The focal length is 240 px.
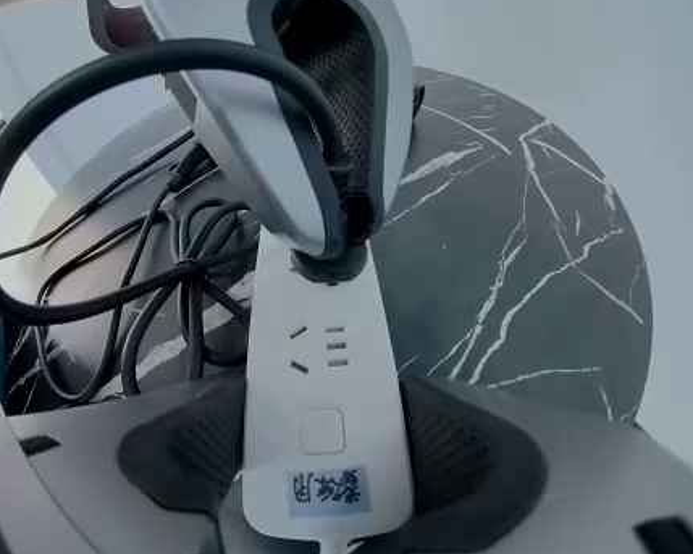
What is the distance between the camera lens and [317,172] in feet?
0.214

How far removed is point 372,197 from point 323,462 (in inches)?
3.60

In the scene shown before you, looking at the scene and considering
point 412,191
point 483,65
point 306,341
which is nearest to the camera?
point 306,341

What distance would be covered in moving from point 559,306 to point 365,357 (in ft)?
0.412

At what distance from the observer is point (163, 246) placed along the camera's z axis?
0.155 metres

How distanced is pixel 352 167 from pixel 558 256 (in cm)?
16.0

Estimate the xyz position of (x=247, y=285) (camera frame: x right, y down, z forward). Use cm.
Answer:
(-5.7, 0.5, 13.4)

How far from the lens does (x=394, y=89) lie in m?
0.075

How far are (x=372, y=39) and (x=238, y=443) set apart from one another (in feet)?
0.497

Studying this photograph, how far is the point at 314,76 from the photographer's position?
3.10 inches

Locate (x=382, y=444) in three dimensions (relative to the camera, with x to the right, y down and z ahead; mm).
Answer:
(13, 62, 82)

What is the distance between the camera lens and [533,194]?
0.174 metres

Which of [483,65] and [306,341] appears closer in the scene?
[306,341]

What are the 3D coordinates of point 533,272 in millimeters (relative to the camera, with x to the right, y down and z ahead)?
(119, -1, 135)

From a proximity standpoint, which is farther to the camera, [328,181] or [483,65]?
[483,65]

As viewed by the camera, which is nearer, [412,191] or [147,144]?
[412,191]

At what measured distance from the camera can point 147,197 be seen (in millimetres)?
188

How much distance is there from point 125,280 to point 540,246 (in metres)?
0.287

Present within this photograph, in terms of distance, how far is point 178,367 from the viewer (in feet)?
0.363

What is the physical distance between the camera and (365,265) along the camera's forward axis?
9.6 cm

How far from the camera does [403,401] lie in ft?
0.281

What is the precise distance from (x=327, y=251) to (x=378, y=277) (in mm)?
63

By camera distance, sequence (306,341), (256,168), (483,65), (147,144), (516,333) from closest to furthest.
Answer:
(256,168), (306,341), (516,333), (147,144), (483,65)
